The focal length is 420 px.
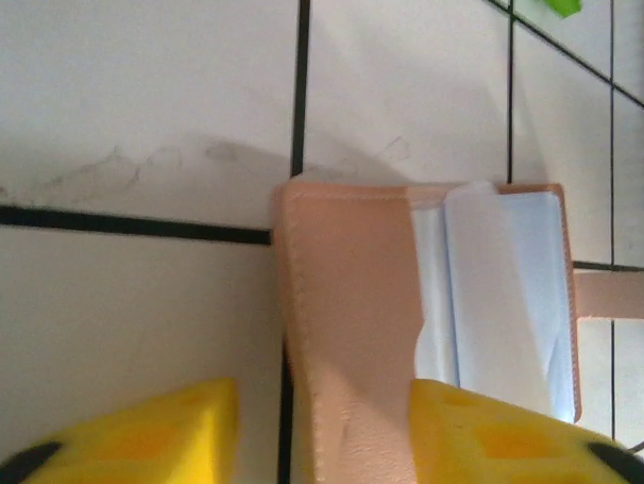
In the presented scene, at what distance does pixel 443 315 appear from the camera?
134mm

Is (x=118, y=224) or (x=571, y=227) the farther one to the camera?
(x=571, y=227)

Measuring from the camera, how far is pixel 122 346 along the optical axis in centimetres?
8.3

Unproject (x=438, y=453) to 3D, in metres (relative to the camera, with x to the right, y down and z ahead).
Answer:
(0.020, 0.036, 0.071)

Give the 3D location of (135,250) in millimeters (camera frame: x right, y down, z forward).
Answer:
(-38, 2, 85)

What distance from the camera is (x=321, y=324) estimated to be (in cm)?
10.3

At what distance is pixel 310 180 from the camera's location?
0.111 metres

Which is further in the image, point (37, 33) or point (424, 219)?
point (424, 219)

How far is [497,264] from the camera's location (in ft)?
0.483

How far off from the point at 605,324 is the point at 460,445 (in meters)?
0.196

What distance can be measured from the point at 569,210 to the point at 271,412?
16.8 centimetres

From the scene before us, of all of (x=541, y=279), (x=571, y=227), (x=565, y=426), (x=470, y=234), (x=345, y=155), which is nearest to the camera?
(x=565, y=426)

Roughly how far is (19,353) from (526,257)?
159 millimetres

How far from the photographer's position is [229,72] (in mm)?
98

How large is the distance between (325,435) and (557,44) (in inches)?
7.81

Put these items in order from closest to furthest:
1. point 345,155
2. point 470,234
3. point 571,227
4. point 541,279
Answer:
point 345,155 < point 470,234 < point 541,279 < point 571,227

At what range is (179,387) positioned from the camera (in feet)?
0.292

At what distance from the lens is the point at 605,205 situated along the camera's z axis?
8.66 inches

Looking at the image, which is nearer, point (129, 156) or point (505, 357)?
point (129, 156)

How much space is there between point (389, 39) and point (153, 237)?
0.094m

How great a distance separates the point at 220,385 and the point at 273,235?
0.123 feet

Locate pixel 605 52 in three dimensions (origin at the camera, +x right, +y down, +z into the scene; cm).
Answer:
(15.1, -10.1, 22.6)

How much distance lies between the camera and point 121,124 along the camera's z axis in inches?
3.31
